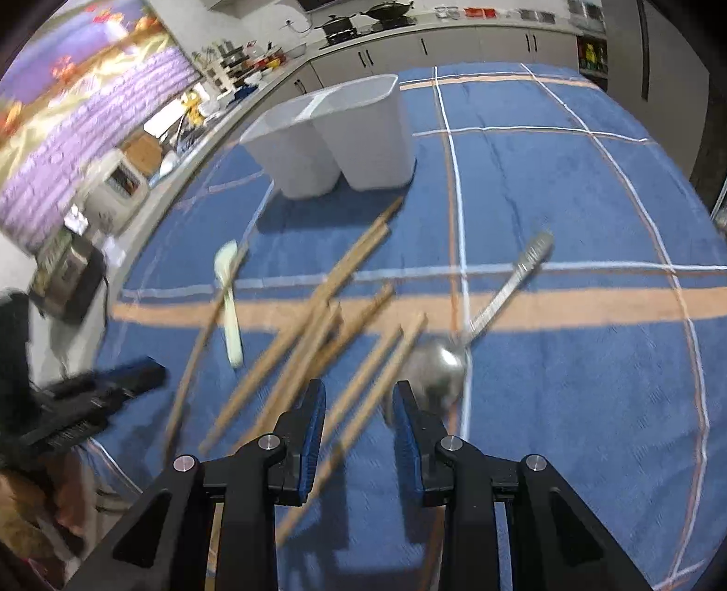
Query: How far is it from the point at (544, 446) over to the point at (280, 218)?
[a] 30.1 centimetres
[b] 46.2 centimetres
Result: [a] 30.1 centimetres
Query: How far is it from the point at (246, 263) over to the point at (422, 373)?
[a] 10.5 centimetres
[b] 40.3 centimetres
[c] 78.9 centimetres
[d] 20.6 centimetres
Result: [d] 20.6 centimetres
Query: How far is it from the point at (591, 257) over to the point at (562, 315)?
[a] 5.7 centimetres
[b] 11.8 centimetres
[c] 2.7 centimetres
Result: [a] 5.7 centimetres
